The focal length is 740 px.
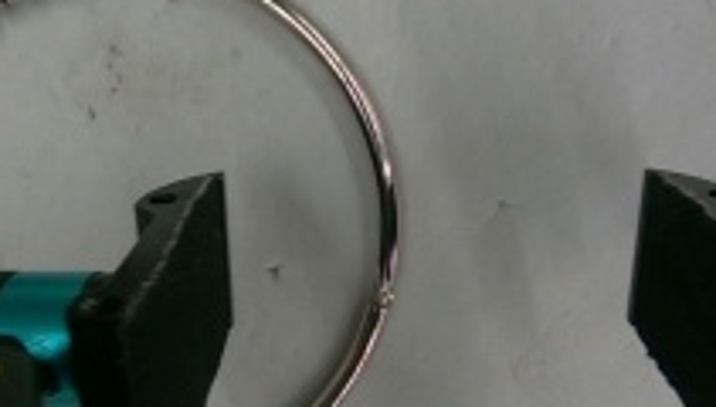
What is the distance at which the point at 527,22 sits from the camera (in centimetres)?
11.2

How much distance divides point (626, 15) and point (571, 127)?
19mm

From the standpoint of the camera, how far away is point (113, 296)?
6.8 cm

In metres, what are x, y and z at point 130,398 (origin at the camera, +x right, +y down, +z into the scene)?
(-0.020, 0.017, 0.065)

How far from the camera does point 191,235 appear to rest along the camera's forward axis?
8.3 cm

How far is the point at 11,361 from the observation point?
2.58 inches

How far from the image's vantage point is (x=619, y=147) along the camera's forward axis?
0.115 m

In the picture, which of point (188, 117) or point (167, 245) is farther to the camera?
point (188, 117)

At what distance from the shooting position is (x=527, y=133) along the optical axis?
0.375ft

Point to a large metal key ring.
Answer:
(385, 188)

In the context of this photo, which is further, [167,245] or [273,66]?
[273,66]

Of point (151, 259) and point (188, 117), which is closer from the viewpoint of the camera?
point (151, 259)

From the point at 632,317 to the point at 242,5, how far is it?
0.230ft

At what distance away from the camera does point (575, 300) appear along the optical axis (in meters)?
0.119

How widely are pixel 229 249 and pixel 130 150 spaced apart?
0.021m

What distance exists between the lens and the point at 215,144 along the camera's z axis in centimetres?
11.4

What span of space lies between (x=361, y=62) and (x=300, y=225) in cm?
2.7

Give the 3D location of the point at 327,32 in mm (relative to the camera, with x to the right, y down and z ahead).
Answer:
(-5, -26, 111)
